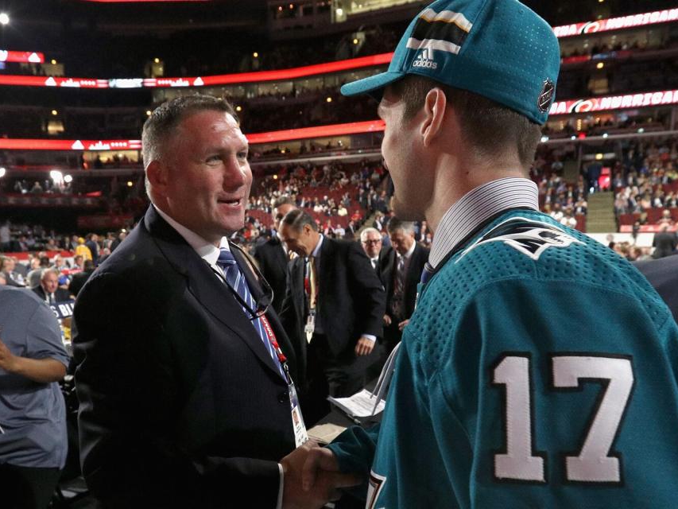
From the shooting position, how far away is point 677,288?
3.92 feet

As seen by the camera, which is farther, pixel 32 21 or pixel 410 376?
pixel 32 21

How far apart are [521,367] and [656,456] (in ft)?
0.63

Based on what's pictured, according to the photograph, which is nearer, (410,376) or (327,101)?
(410,376)

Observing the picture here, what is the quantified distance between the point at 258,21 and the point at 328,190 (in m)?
16.9

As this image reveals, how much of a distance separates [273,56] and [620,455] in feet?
124

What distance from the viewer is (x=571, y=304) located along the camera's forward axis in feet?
2.07

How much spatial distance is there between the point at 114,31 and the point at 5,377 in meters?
41.5

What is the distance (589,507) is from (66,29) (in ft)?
144

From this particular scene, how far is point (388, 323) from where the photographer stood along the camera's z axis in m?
6.11

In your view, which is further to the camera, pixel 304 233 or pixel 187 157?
pixel 304 233

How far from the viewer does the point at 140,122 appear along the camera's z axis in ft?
121

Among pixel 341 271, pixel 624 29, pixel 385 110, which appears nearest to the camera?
pixel 385 110

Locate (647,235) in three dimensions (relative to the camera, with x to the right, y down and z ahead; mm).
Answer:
(9837, -594, 15703)

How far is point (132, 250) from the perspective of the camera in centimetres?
152

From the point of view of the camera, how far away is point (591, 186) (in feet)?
66.9

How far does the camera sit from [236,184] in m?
1.72

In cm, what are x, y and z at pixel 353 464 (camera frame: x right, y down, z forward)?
(4, 52, 124)

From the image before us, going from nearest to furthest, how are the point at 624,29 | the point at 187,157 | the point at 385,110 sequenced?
1. the point at 385,110
2. the point at 187,157
3. the point at 624,29

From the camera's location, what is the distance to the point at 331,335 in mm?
4625

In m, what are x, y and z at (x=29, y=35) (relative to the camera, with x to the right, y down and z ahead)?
(-21.96, -15.55, 35.15)

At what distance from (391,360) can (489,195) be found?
1.44 ft

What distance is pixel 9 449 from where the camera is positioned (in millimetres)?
2356
